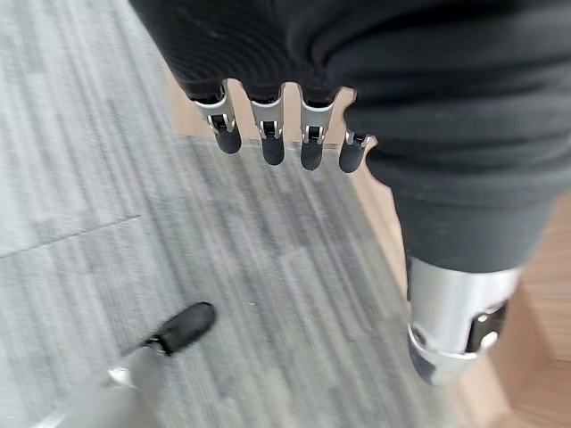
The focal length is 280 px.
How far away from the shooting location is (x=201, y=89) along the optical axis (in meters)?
0.102

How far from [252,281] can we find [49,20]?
725 mm

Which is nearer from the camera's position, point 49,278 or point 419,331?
point 419,331

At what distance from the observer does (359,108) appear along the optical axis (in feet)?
0.216

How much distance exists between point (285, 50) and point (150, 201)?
0.602 m

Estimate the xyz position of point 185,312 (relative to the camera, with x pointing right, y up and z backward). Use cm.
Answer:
(-21.4, -16.5, -56.3)

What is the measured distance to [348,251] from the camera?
28.25 inches

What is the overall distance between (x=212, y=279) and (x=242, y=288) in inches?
2.59

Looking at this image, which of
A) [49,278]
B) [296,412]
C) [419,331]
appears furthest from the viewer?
[296,412]

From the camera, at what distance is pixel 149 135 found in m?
0.621

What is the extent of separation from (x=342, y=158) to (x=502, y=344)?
814 mm

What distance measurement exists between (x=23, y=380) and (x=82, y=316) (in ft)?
0.423

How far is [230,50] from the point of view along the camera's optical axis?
0.241 ft

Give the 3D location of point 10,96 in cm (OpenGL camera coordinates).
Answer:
(-56.2, 26.6, -55.5)

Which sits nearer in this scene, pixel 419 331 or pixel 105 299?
pixel 419 331

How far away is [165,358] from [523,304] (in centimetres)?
89.7

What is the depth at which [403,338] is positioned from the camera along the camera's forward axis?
0.714 m

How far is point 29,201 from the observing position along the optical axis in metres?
0.530

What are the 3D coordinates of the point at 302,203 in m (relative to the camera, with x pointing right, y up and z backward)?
(0.027, 0.066, -0.705)

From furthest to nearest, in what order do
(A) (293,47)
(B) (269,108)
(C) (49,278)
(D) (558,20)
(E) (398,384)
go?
(E) (398,384) → (C) (49,278) → (B) (269,108) → (A) (293,47) → (D) (558,20)

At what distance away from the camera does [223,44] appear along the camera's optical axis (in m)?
0.071

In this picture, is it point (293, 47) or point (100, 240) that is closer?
point (293, 47)

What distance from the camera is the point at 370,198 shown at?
732mm
